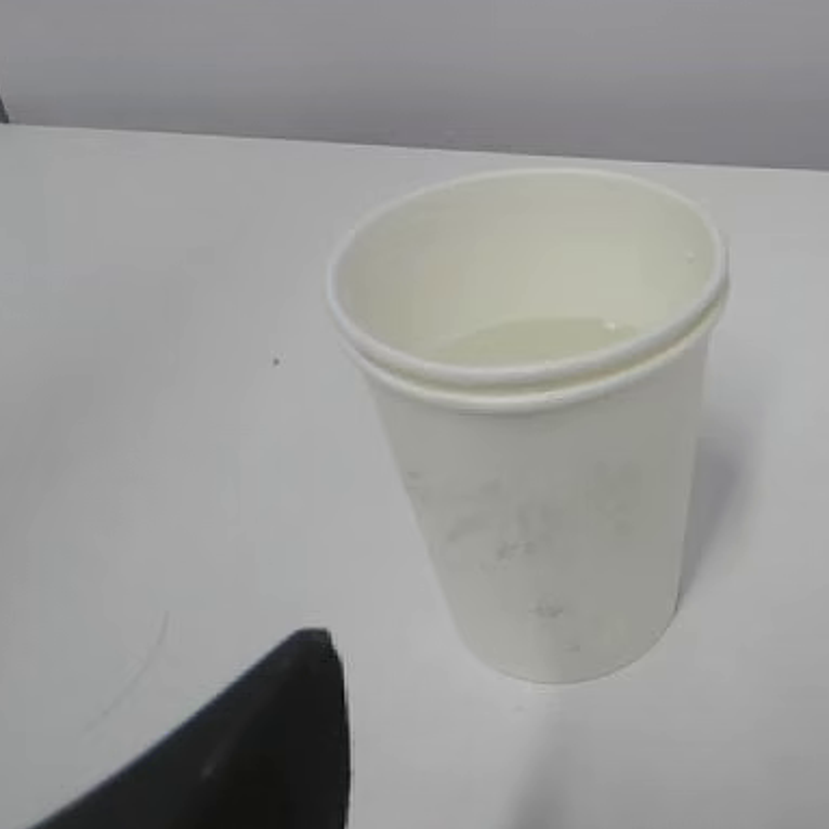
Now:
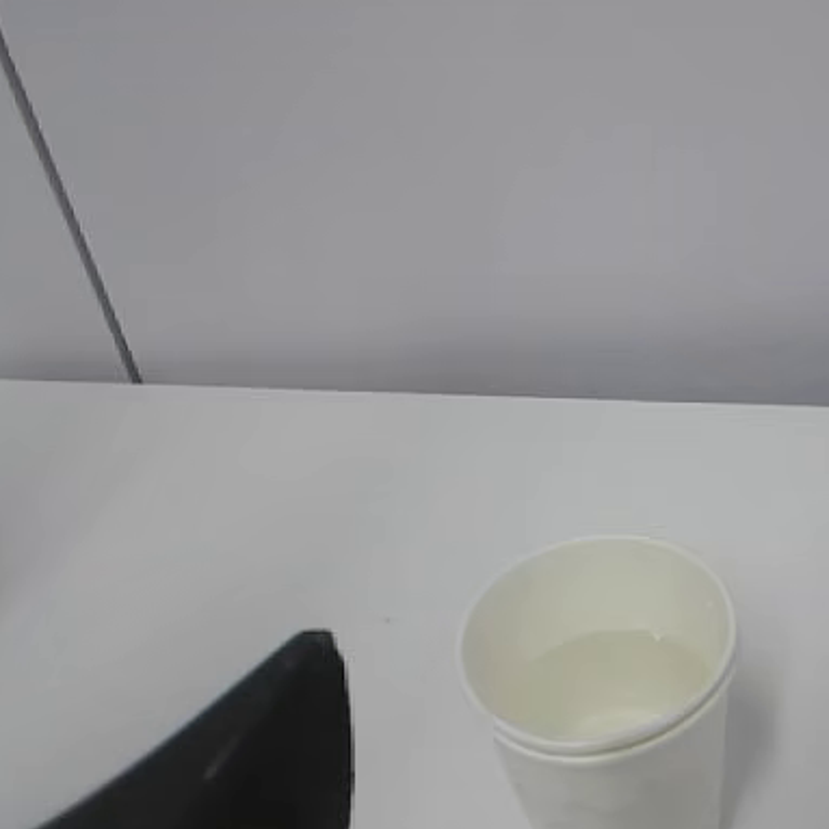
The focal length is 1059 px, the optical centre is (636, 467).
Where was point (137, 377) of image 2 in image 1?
[3, 116]
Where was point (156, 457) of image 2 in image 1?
[11, 192]
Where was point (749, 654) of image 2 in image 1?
[722, 411]
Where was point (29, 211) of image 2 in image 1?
out of view
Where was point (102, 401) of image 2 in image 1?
out of view
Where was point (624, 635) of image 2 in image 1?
[567, 320]
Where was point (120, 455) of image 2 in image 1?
out of view
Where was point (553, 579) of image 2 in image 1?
[473, 224]
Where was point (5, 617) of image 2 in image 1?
out of view
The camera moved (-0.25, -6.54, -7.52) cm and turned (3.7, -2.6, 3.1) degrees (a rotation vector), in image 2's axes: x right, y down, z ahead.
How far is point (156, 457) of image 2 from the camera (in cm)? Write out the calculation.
Match in image 1: (11, 192)
Lens distortion: small
Corrected for the turn = (11, 192) rotated by (-3.7, 2.6, -3.1) degrees = (70, 301)
Parallax in y = 301 - 457 = -156 px
Pixels from centre = 301 - 467 = -166 px
Depth = (focal length × move down - pixels from centre × move ahead) / parallax = (1059 × (-6.54) - (-166) × (-7.52)) / (-156) = (-6925.86 - 1248.32) / (-156) = -8174.18 / (-156) = 52.4 cm
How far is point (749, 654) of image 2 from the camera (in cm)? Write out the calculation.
Match in image 1: (722, 411)
Lens distortion: small
Corrected for the turn = (722, 411) rotated by (-3.7, 2.6, -3.1) degrees = (769, 473)
Parallax in y = 473 - 654 = -181 px
Pixels from centre = 473 - 467 = 6 px
Depth = (focal length × move down - pixels from centre × move ahead) / parallax = (1059 × (-6.54) - 6 × (-7.52)) / (-181) = (-6925.86 - (-45.12)) / (-181) = -6880.74 / (-181) = 38.0 cm
